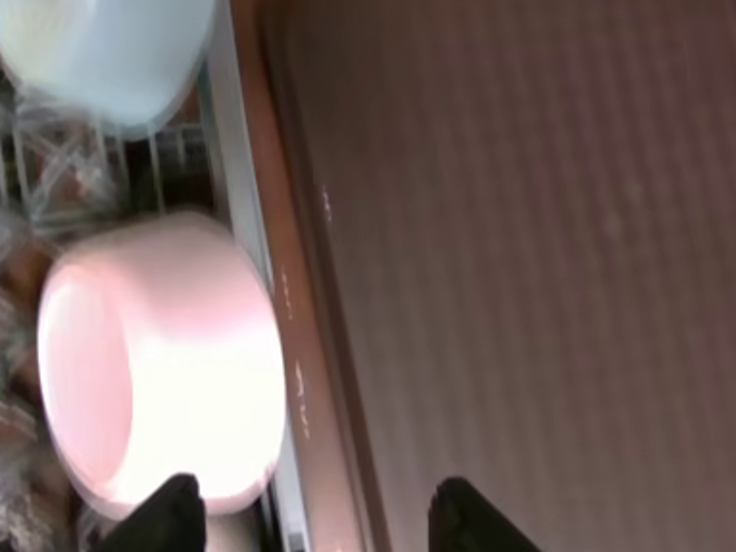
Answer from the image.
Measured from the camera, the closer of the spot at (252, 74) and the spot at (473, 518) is the spot at (473, 518).
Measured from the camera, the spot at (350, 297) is 13 in away.
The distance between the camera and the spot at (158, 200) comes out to 12 in.
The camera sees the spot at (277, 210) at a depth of 13 in.
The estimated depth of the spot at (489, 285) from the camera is 14 in.
